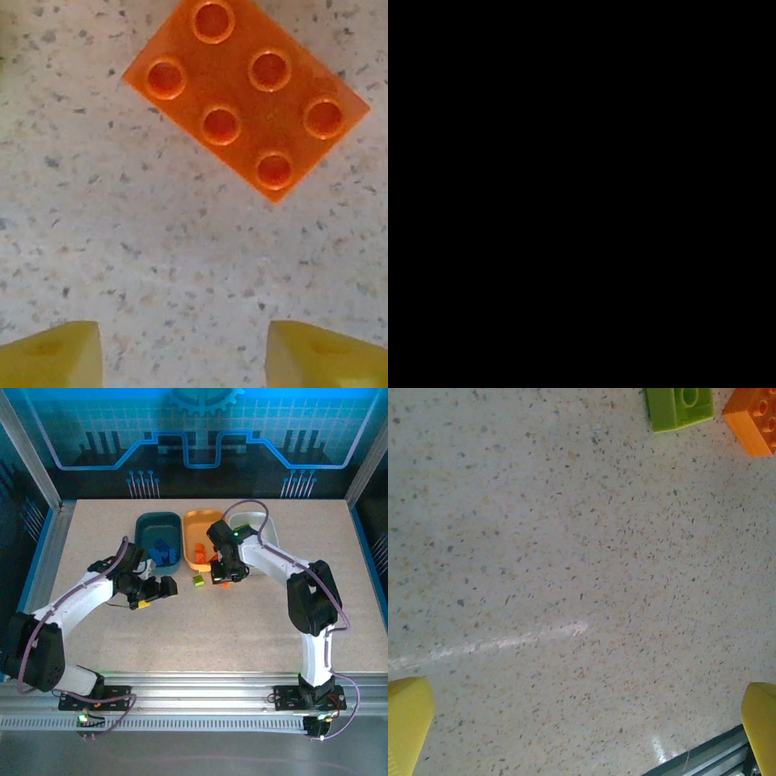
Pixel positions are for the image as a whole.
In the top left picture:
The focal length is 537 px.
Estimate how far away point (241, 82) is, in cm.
12.0
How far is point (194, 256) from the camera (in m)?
0.156
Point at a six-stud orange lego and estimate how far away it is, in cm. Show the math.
Location: (245, 96)
Opposite edges: (164, 21), (324, 154)
Size in pixels = sqrt((324 - 164)^2 + (154 - 21)^2) = 208 px
True size: about 4.7 cm
Depth = focal length * true size / size in pixels = 537 * 4.7 / 208 = 12.1 cm
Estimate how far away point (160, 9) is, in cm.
13.6
